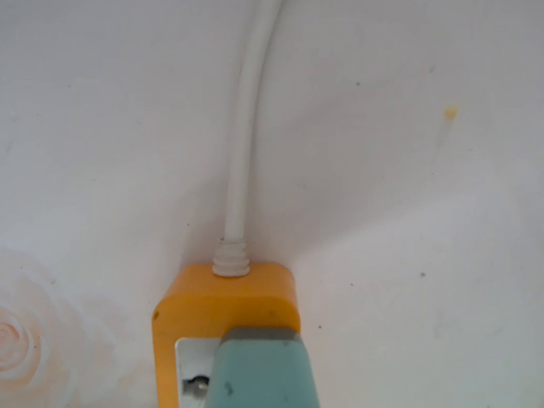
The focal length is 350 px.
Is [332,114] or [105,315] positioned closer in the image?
[332,114]

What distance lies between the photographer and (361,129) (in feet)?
0.442

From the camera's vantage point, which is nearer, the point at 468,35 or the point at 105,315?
the point at 468,35

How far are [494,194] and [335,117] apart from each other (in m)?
0.065

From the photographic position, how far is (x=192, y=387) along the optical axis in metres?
0.116

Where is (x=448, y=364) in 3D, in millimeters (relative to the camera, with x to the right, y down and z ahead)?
(74, 63, 145)

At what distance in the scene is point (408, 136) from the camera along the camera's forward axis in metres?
0.134

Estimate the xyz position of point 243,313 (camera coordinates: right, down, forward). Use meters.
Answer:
(-0.010, 0.035, 0.115)

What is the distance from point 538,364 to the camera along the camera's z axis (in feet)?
0.464

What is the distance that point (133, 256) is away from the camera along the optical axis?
15.0 cm

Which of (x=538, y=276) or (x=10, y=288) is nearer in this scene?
(x=538, y=276)

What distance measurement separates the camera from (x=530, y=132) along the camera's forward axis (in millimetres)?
130

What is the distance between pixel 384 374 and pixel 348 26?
0.130m

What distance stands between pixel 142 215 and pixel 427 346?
0.130m

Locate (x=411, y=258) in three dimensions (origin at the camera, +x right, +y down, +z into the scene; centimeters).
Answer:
(5.5, 2.1, 14.0)

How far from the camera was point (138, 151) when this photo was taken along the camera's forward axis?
0.143 metres

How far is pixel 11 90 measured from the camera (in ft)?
0.474

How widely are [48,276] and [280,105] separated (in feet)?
0.413

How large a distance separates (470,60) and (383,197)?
52mm

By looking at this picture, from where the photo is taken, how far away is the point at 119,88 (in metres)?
0.140

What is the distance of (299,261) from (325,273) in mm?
12
